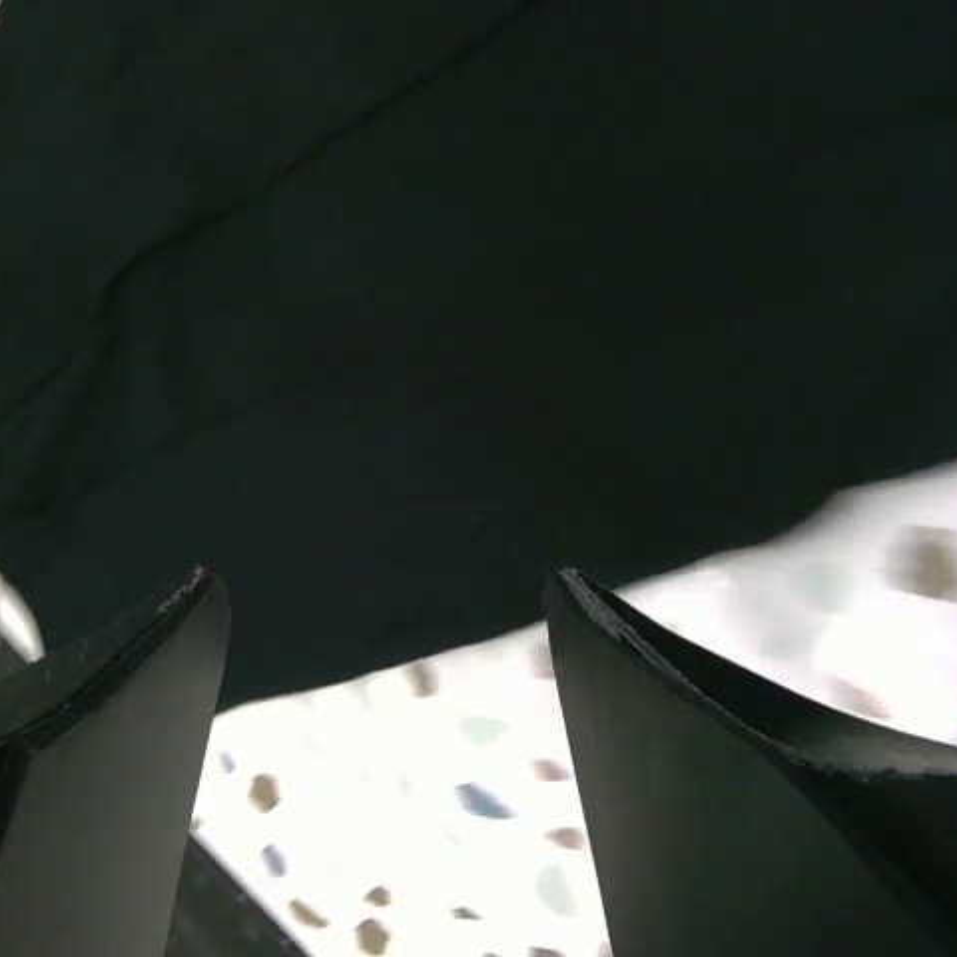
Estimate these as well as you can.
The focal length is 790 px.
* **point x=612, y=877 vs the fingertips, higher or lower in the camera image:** lower
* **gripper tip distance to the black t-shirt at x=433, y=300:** 0.111 meters
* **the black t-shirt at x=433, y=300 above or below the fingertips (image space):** above
